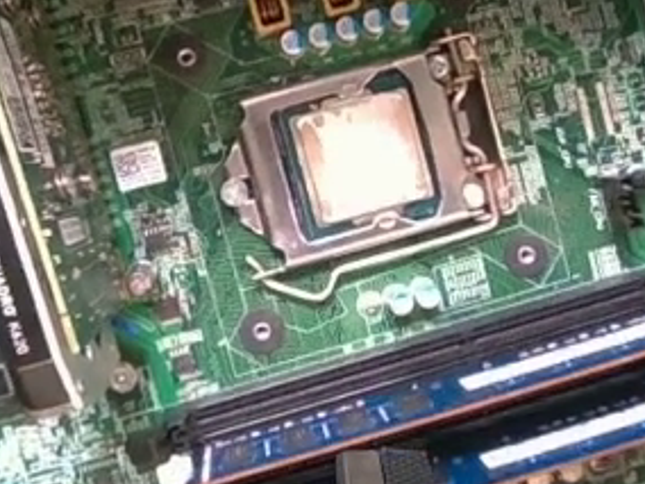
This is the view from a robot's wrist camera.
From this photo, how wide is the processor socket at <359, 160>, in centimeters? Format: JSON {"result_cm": 4.7}
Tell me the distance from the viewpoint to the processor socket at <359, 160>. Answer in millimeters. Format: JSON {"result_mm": 236}
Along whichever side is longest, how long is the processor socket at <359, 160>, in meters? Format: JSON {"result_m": 0.075}
